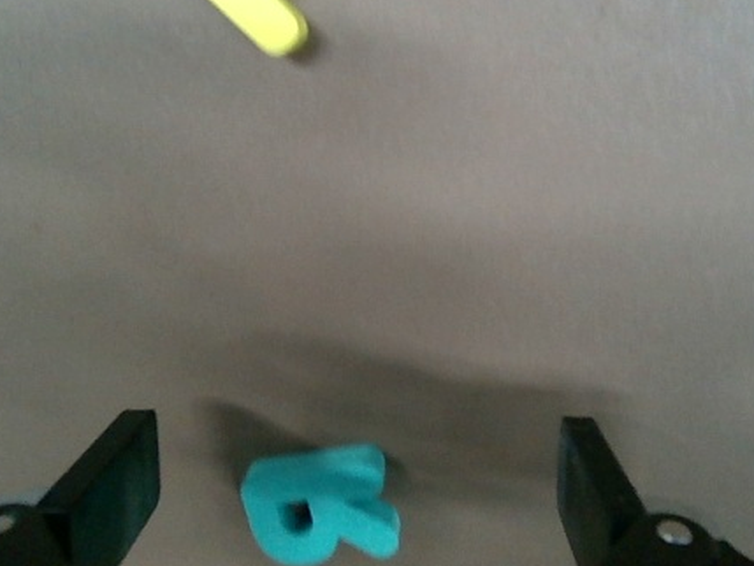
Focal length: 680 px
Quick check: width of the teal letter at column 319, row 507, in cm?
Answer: About 3.2 cm.
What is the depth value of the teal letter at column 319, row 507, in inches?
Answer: Close to 6.1 in.
